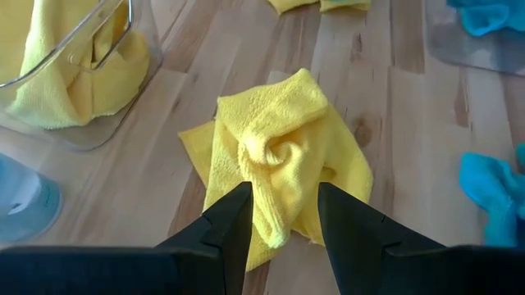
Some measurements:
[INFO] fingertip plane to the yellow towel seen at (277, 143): 9.4 centimetres
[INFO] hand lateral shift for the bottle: left: 18.3 centimetres
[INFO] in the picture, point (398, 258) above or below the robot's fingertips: below
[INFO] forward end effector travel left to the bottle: 7.4 centimetres
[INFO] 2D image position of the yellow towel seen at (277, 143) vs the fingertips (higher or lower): higher
